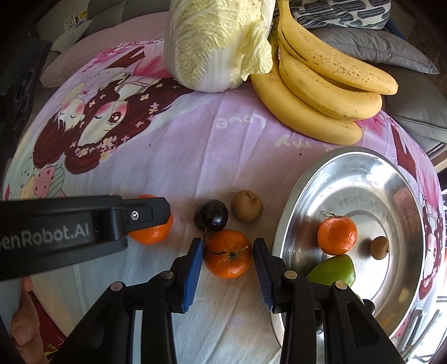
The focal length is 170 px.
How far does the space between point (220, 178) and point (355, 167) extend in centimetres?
14.7

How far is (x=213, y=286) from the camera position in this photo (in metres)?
0.127

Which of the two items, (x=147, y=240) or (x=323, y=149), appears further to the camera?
(x=323, y=149)

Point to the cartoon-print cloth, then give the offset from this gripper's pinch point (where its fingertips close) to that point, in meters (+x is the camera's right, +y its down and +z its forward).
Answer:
[195,156], offset (-0.031, -0.076, 0.032)

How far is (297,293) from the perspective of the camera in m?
0.062

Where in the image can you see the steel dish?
(396,179)

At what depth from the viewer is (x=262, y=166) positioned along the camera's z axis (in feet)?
0.527

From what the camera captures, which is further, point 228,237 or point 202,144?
point 202,144

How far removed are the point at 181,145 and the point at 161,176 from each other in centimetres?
3.7

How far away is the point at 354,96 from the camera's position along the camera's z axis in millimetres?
128

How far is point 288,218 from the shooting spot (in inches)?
4.58

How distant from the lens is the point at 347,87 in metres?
0.134

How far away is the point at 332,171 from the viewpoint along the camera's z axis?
0.462 feet

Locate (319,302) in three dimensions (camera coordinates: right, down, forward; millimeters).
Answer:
(44, 50, 62)

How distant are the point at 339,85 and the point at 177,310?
24.7 cm

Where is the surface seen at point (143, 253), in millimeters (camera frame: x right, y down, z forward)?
(-72, 49, 132)

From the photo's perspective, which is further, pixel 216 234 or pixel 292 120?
pixel 292 120

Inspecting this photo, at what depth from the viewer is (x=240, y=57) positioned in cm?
12.5

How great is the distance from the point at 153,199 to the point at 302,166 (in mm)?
142
